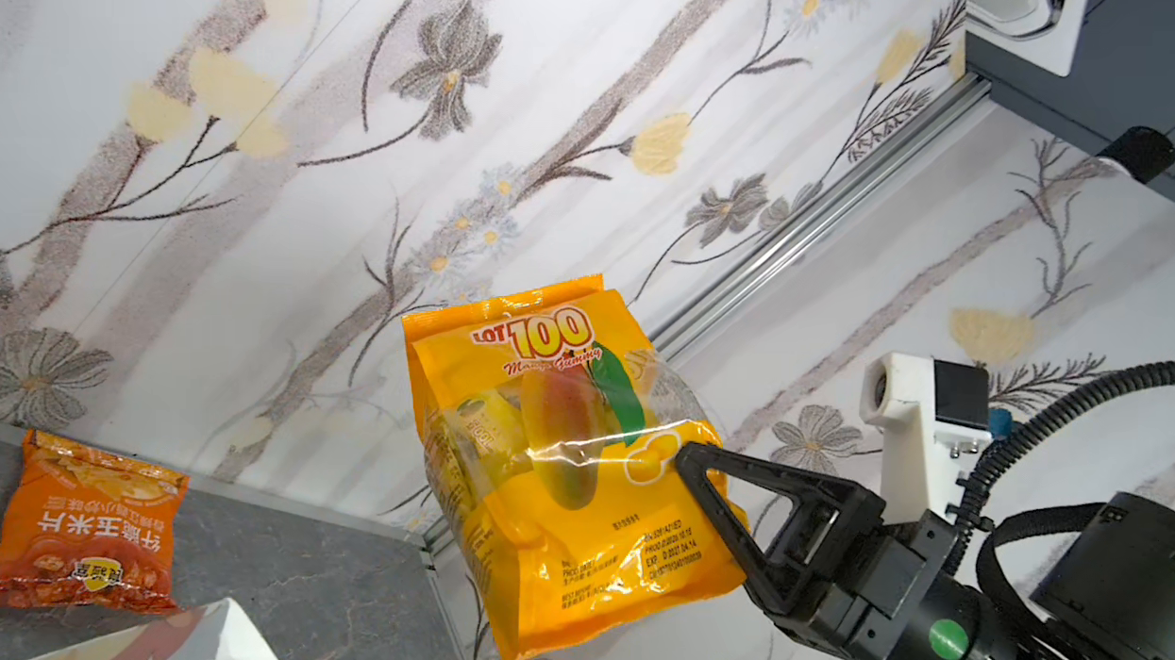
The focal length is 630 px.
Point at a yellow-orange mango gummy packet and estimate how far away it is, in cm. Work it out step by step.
Location: (552, 408)
Edges: (517, 295), (629, 621)
Size in the image = sqrt((629 - 517)^2 + (621 - 295)^2) = 345 px
Real size: about 18.1 cm
Distance from the camera = focal length * real size / size in the image = 630 * 18.1 / 345 = 33.1 cm
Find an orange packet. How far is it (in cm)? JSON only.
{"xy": [92, 506], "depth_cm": 49.2}
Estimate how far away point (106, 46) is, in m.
0.40
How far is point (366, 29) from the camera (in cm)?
46.9
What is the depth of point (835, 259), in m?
0.83
